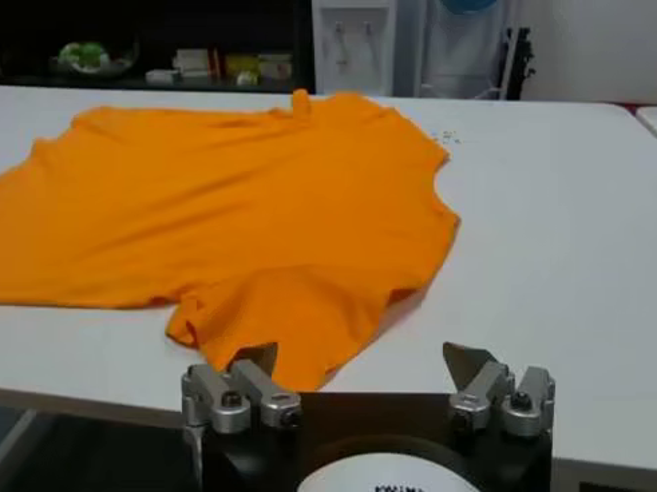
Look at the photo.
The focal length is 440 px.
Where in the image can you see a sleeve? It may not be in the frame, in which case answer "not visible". (270, 321)
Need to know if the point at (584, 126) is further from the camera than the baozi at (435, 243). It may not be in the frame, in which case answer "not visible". not visible
